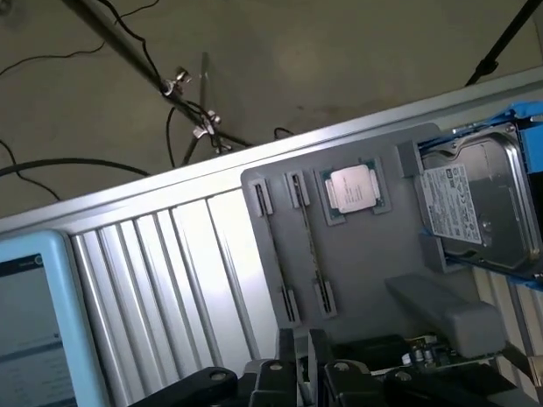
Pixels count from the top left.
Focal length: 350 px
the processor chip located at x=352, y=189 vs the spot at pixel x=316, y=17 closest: The processor chip located at x=352, y=189.
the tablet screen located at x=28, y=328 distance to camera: 0.325 m.
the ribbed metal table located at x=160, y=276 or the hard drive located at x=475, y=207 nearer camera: The hard drive.
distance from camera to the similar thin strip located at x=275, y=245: 0.345 m.
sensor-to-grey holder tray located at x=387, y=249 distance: 0.348 m.
